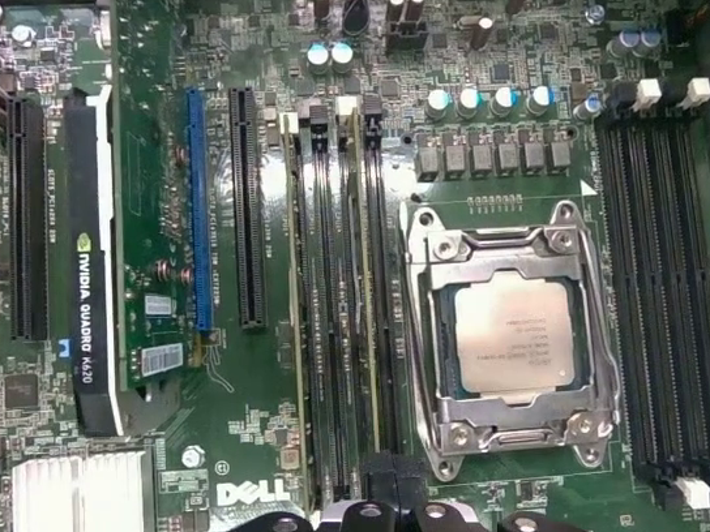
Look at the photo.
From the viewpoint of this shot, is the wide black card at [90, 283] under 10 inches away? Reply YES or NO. YES
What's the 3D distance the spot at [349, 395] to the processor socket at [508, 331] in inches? roughly 2.5 inches
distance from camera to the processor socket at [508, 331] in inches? That's 7.5 inches.
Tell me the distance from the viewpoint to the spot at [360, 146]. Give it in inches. Its depth is about 7.8 inches.
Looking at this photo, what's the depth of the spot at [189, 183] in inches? Approximately 7.4 inches.
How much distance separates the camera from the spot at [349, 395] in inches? I'd say 7.5 inches.
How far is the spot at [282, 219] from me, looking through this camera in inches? It's about 7.8 inches away.
